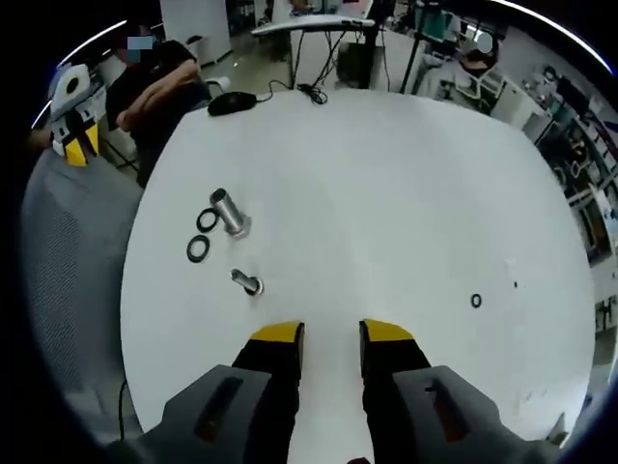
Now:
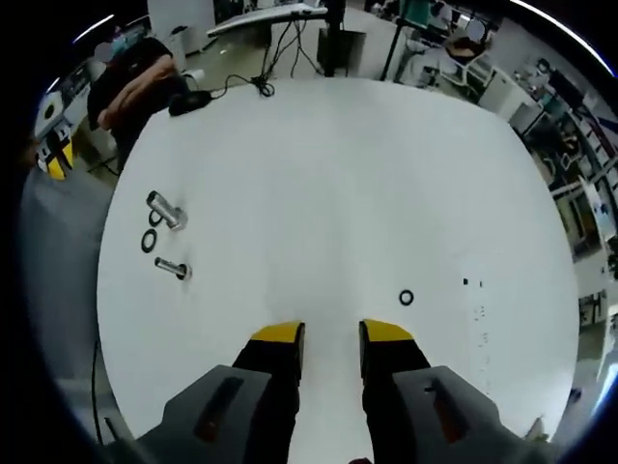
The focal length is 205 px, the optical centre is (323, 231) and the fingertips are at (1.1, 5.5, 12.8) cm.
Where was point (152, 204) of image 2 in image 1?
[216, 204]
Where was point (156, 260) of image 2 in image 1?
[234, 273]
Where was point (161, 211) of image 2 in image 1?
[225, 214]
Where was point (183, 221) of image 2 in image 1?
[247, 228]
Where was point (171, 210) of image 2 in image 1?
[237, 213]
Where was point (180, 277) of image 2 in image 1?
[249, 292]
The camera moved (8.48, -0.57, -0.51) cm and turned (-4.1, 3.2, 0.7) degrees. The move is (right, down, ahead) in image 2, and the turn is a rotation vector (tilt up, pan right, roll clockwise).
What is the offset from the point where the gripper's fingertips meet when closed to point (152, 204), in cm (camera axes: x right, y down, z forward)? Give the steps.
In image 1: (216, 204)
Lens distortion: too large to triangulate
Estimated depth ≈ 16.7 cm
Right of the camera ≈ -19.0 cm
Down from the camera ≈ -3.0 cm
Offset = (right, down, depth) - fingertips = (-19.0, -3.0, 16.7) - (1.1, 5.5, 12.8) = (-20.1, -8.5, 3.9) cm
If I closed now, would that point be between the fingertips? no
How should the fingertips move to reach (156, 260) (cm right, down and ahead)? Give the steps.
In image 1: (234, 273)
Lens distortion: too large to triangulate
Estimated depth ≈ 15.2 cm
Right of the camera ≈ -16.5 cm
Down from the camera ≈ 2.9 cm
Offset = (right, down, depth) - fingertips = (-16.5, 2.9, 15.2) - (1.1, 5.5, 12.8) = (-17.6, -2.6, 2.4) cm
If I closed now, would that point be between the fingertips? no
